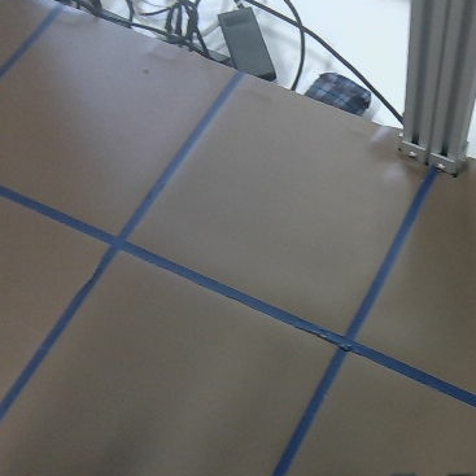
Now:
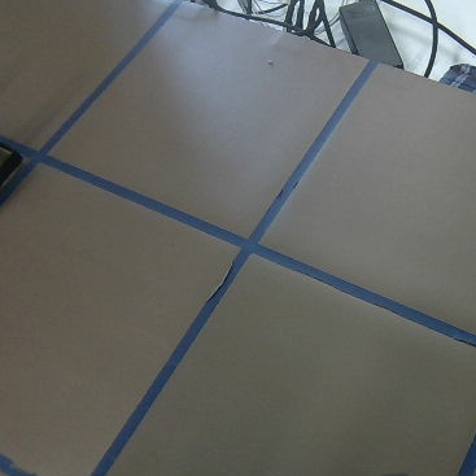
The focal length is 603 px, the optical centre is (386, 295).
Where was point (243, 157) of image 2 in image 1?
[115, 160]
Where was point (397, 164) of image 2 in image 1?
[256, 169]
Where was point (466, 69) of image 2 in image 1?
[333, 78]
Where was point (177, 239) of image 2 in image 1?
[51, 236]
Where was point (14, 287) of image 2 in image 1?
out of view
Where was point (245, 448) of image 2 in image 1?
[106, 423]
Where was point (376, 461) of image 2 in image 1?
[219, 432]
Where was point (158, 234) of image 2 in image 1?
[34, 231]
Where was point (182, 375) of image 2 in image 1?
[51, 360]
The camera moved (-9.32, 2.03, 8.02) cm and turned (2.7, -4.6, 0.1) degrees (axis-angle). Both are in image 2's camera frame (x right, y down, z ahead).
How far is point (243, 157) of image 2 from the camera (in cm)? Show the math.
Match in image 1: (115, 160)
Lens distortion: small
With the camera's turn undone = (115, 160) rotated by (-2.7, 4.6, -0.1) degrees = (173, 194)
Shift in x = 173 − 243 = -70 px
Pixels from centre = 173 − 386 = -213 px
Depth = (focal length × move right − pixels from centre × move ahead) ÷ shift = (603 × (-9.32) − (-213) × 8.02) ÷ (-70) = (-5619.96 − (-1708.26)) ÷ (-70) = -3911.7 ÷ (-70) = 55.9 cm
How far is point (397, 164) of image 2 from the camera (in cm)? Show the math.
Match in image 1: (256, 169)
Lens distortion: small
With the camera's turn undone = (256, 169) rotated by (-2.7, 4.6, -0.1) degrees = (307, 200)
Shift in x = 307 − 397 = -90 px
Pixels from centre = 307 − 386 = -79 px
Depth = (focal length × move right − pixels from centre × move ahead) ÷ shift = (603 × (-9.32) − (-79) × 8.02) ÷ (-90) = (-5619.96 − (-633.58)) ÷ (-90) = -4986.38 ÷ (-90) = 55.4 cm
